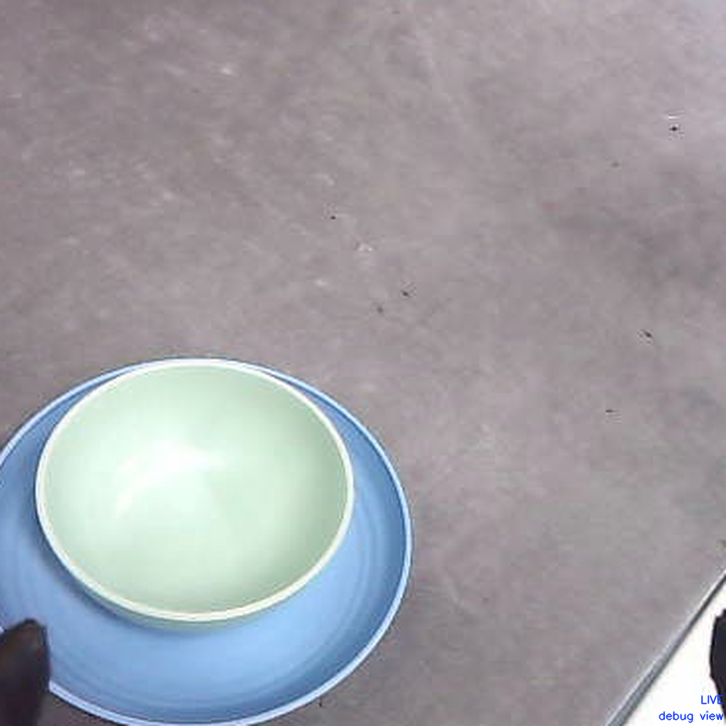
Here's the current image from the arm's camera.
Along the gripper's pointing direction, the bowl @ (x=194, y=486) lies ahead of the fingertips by 31.2 centimeters.
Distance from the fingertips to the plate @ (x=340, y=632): 30.3 centimeters.
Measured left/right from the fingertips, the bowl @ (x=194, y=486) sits 9.8 centimeters left.
